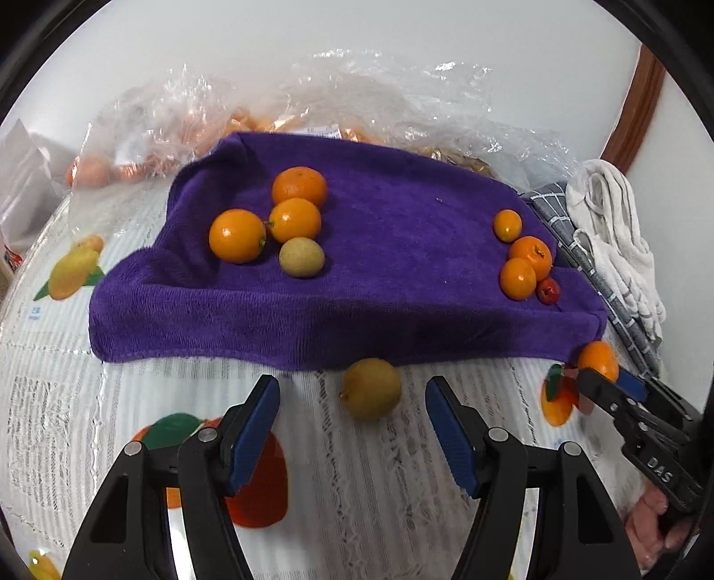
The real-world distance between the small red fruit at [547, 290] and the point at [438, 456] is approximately 17.3 centimetres.
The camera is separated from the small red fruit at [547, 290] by 19.5 centimetres.
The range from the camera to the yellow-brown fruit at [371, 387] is 11.1 centimetres.
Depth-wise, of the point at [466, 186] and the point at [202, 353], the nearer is the point at [202, 353].
